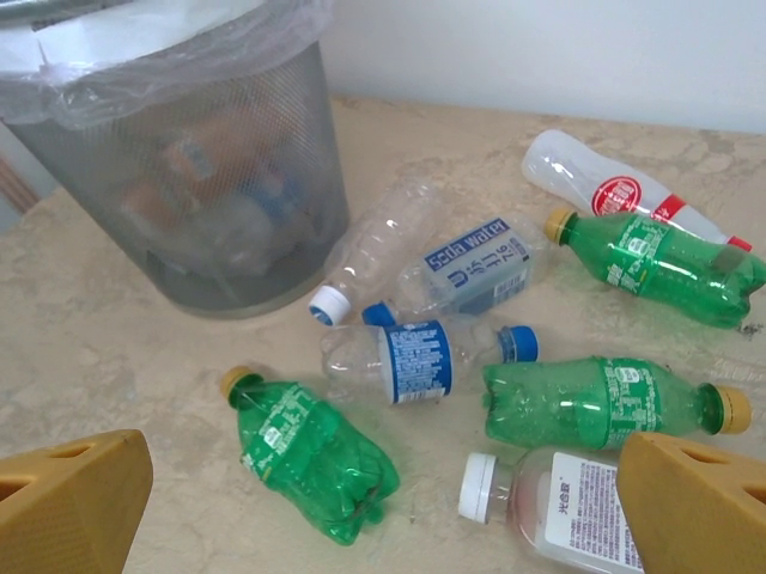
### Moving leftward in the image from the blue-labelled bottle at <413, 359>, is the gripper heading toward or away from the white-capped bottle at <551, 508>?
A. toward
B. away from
B

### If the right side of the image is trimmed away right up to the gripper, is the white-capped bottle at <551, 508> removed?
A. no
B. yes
B

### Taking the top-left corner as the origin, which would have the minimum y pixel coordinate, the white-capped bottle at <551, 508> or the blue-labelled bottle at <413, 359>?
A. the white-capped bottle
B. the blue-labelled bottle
B

